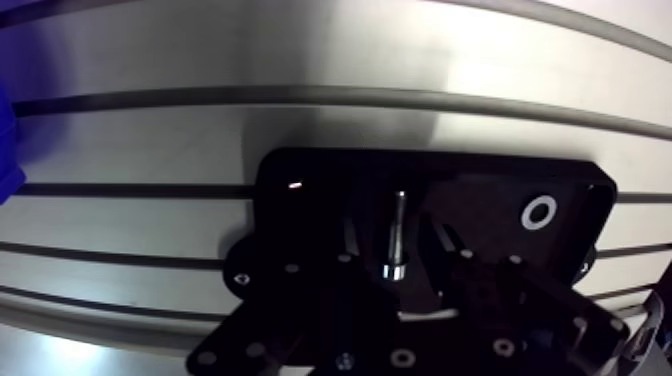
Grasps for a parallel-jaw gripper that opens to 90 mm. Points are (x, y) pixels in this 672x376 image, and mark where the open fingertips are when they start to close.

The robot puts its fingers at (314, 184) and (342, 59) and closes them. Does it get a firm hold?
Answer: No

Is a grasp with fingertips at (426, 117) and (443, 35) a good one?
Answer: No

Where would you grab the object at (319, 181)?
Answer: [[471, 196], [491, 134]]

